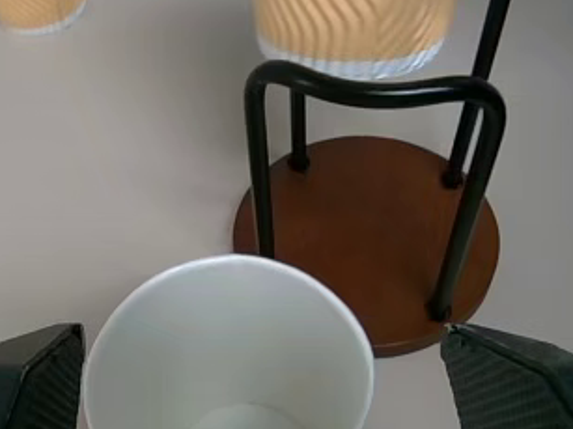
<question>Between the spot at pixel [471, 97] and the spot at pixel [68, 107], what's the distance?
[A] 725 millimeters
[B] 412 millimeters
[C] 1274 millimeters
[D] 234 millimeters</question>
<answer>D</answer>
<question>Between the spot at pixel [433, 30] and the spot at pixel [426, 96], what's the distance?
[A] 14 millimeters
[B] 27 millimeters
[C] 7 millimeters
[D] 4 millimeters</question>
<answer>B</answer>
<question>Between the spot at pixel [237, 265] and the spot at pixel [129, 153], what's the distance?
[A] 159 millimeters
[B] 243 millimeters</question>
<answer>A</answer>
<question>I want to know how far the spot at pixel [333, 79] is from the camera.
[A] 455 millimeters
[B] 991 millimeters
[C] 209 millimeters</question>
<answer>C</answer>
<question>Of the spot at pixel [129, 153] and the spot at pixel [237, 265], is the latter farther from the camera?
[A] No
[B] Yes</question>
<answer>A</answer>
